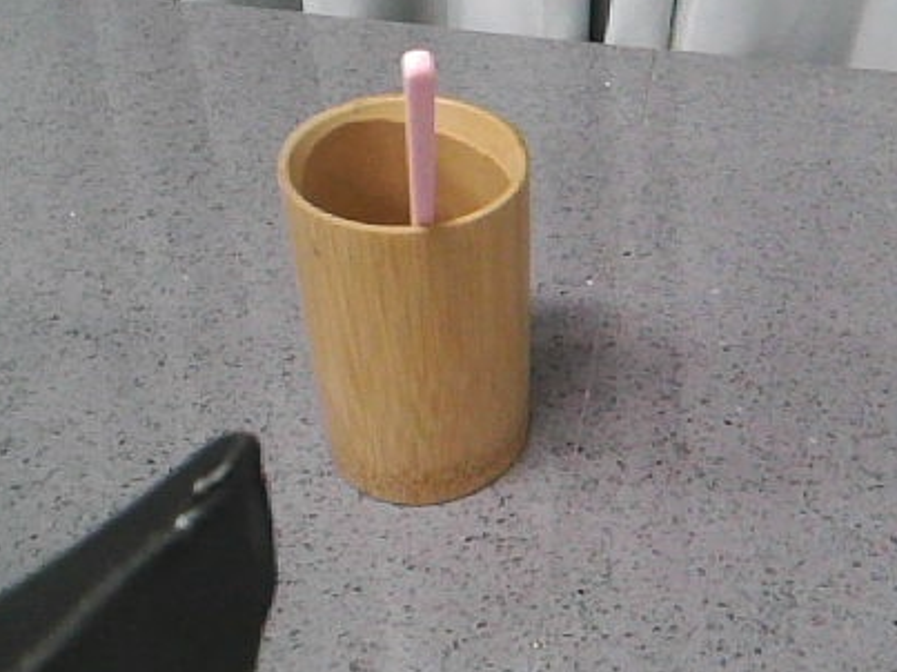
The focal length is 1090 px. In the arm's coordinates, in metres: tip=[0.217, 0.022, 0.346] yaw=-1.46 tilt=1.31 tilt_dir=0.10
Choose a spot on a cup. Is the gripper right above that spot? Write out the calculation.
Cup: at (417, 308)
Spot straight below the gripper: below the picture
Offset right in the picture ≈ -0.065 m
Offset up in the picture ≈ 0.185 m
Picture right, in the arm's axes = (cos(yaw), sin(yaw)) = (cos(-1.46), sin(-1.46)) = (0.111, -0.994)
Picture up, in the arm's axes = (-sin(yaw), cos(yaw)) = (0.994, 0.111)
Move = offset right · picture right + offset up · picture up = -0.065 · (0.111, -0.994) + 0.185 · (0.994, 0.111) = (0.177, 0.085) m
Target = tip + move = (0.217, 0.022) + (0.177, 0.085) = (0.394, 0.107) m
Distance to move = √(0.177² + 0.085²) = 0.196 m
Lined up (within 0.02 m)? 0.196 ≥ 0.02, so no
